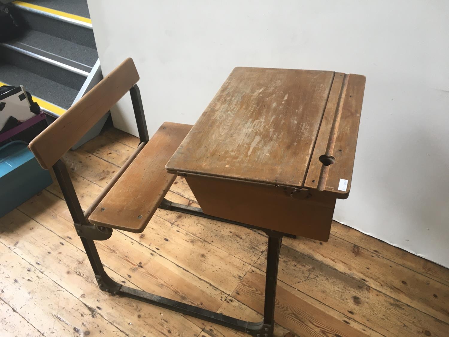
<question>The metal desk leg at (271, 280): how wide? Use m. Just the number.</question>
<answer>0.03</answer>
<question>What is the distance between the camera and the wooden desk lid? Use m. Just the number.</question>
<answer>1.38</answer>
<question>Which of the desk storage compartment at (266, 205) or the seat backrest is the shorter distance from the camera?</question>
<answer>desk storage compartment</answer>
